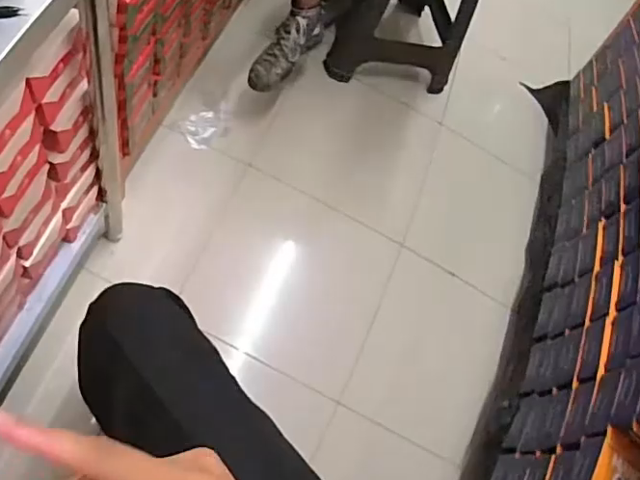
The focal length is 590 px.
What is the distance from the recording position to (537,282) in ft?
4.365

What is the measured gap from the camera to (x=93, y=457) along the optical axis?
200mm

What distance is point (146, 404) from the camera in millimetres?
533

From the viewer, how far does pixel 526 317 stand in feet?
4.314

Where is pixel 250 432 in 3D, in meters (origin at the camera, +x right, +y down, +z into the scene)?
(-0.065, 0.194, 0.576)

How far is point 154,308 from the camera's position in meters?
0.603

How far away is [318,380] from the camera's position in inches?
49.23

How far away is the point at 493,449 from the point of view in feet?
3.657

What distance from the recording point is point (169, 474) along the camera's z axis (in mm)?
213

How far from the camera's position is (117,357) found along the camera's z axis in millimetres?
568
